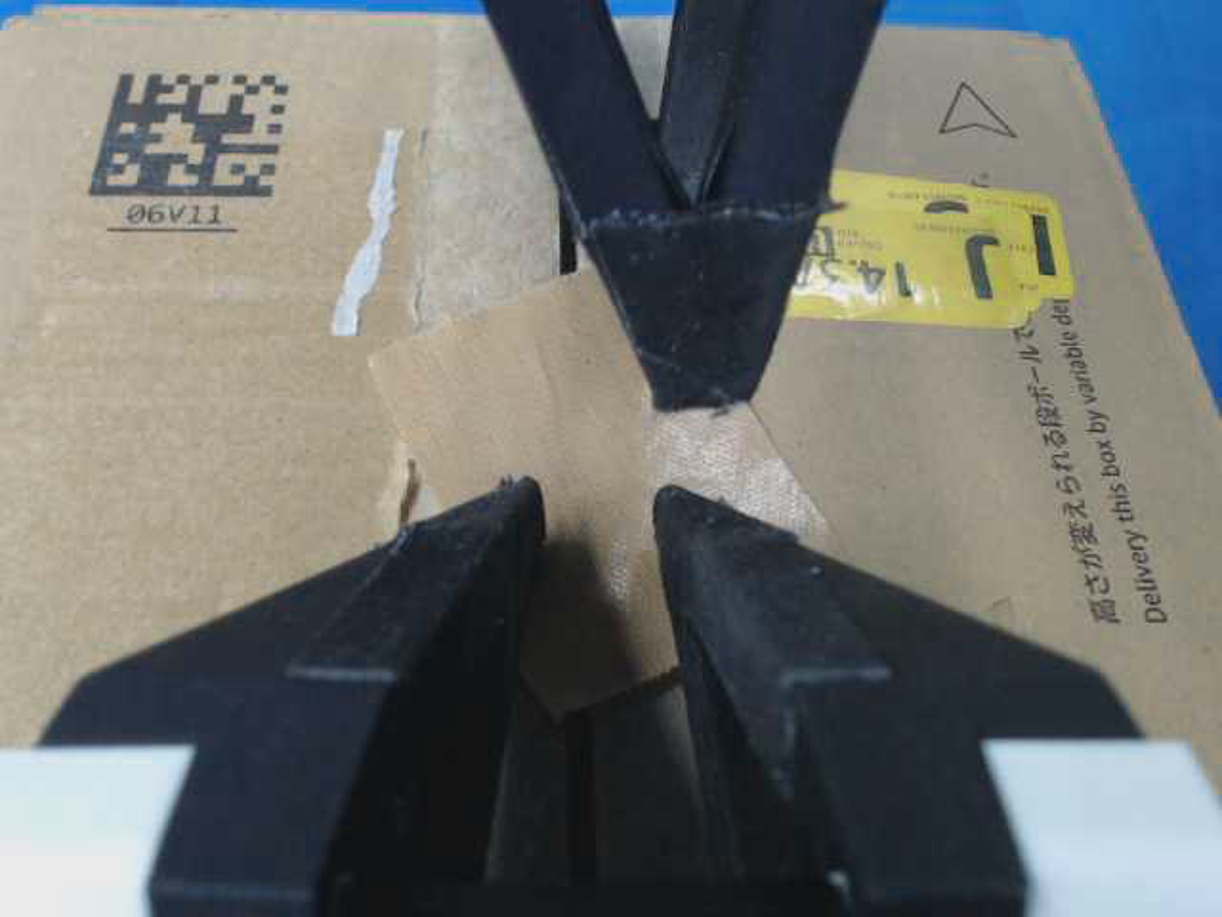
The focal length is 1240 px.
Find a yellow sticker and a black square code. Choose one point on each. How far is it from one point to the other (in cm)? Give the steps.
Yellow sticker: at (927, 260), depth ~ 20.6 cm
Black square code: at (186, 134), depth ~ 21.1 cm
Offset across the image ~ 12.7 cm
Depth offset = 21.1 - 20.6 = 0.5 cm
Straight-line distance = sqrt(offset across the image**2 + depth offset**2) = sqrt(12.7**2 + 0.5**2) = 12.7 cm
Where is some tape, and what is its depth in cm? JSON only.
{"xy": [499, 394], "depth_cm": 18.4}
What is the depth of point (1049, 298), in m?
0.204
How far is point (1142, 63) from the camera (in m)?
0.414
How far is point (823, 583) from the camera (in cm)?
10.8
